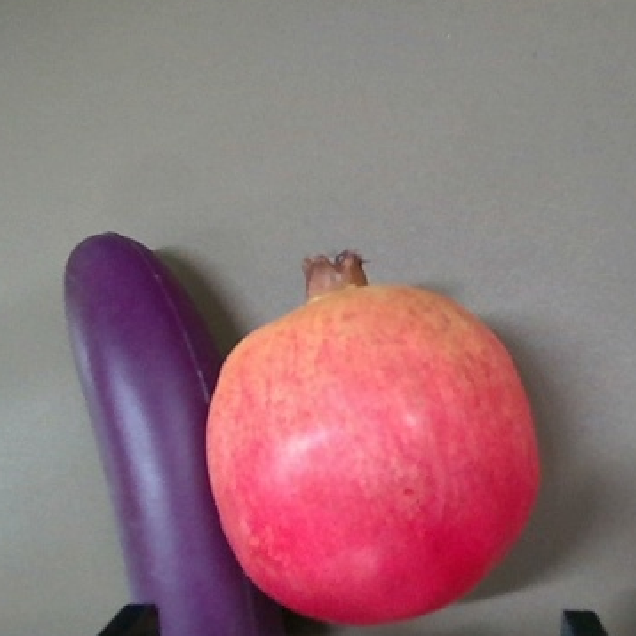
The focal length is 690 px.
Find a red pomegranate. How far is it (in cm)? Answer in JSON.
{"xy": [372, 459], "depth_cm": 13.4}
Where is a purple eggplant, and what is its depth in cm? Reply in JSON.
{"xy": [176, 516], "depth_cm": 17.9}
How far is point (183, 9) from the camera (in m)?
0.238
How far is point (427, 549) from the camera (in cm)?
13.5
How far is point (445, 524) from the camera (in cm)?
13.6
